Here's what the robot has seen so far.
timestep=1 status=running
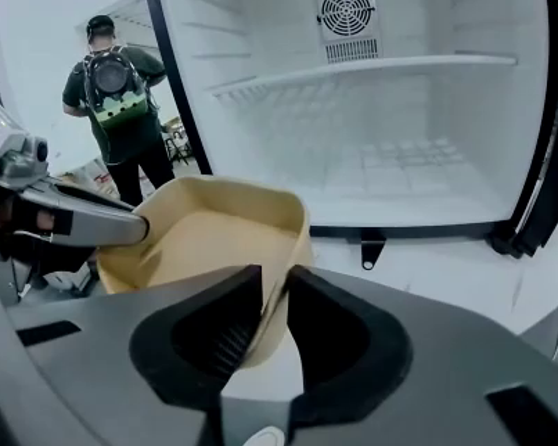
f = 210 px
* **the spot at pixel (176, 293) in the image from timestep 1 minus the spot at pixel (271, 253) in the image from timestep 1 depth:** -3.1 inches.
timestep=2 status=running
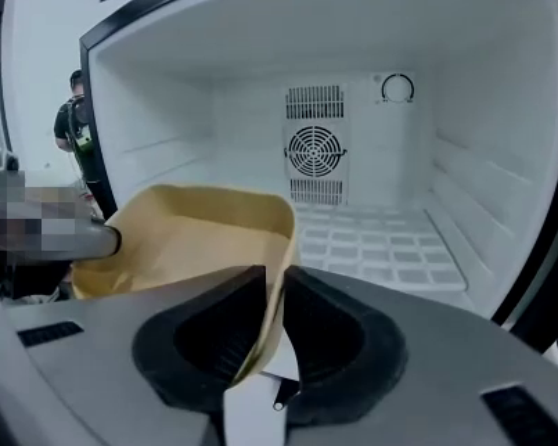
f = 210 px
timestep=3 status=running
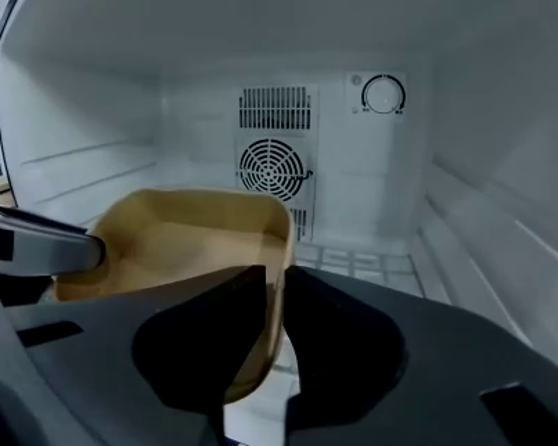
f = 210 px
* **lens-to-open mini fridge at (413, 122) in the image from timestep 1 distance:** 12.4 inches.
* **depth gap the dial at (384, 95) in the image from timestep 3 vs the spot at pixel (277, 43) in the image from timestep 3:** 0.9 inches.
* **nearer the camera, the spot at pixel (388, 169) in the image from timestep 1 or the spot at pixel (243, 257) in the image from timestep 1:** The spot at pixel (243, 257) in the image from timestep 1.
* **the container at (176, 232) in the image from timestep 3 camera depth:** 6.8 inches.
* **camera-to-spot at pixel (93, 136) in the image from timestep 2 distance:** 6.5 inches.
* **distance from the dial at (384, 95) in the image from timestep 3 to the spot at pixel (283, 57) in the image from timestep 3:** 4.5 inches.
